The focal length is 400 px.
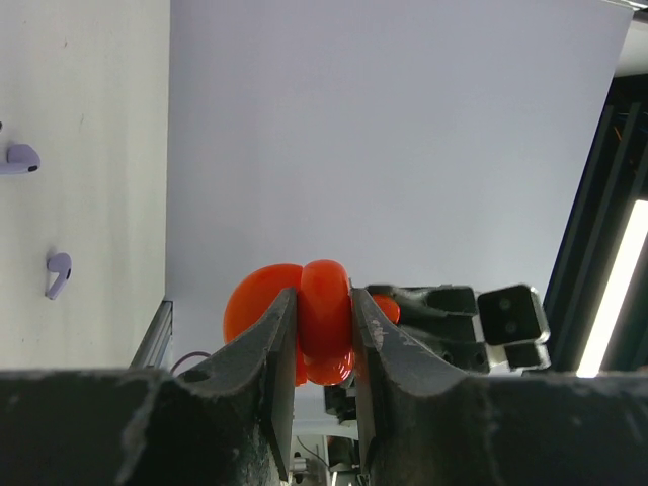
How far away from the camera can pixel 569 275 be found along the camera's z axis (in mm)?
2133

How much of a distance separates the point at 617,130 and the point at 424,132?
1.901m

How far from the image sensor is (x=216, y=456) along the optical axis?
0.050 meters

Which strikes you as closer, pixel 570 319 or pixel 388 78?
pixel 388 78

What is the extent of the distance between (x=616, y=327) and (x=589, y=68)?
1487 millimetres

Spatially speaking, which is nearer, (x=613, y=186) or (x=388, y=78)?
(x=388, y=78)

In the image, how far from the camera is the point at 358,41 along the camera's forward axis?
73.6cm

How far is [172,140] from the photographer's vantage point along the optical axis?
722 mm

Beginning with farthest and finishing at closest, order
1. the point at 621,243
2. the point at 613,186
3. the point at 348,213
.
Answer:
the point at 613,186, the point at 621,243, the point at 348,213

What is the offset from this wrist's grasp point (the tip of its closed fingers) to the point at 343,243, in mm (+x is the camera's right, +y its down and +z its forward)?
(31, -16, 692)

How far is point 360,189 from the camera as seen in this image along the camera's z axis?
815 mm

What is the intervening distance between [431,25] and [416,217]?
376 mm

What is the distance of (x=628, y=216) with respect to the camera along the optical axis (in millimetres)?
1861

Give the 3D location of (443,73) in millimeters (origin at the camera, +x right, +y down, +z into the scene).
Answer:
(226, -336, 780)

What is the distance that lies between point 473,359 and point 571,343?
2.292 metres

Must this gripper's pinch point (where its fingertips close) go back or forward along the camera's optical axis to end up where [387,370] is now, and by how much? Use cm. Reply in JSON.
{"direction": "back", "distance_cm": 7.3}

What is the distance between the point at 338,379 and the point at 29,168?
20.8 cm

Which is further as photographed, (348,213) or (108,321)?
(348,213)

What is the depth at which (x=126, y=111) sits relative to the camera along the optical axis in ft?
1.408

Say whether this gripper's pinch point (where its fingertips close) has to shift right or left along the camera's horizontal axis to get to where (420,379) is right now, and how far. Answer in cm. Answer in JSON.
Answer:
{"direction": "right", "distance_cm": 1.8}

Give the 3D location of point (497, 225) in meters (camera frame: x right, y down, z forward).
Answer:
(0.381, -0.038, 0.896)

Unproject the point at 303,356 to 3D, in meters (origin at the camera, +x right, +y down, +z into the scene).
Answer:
(-0.010, 0.042, 0.145)

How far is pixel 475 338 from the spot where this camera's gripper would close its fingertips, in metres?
0.165

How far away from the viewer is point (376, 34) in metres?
0.737

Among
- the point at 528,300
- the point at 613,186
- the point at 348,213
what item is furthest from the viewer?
the point at 613,186

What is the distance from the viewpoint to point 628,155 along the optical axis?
1.994m

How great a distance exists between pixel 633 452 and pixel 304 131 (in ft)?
2.529
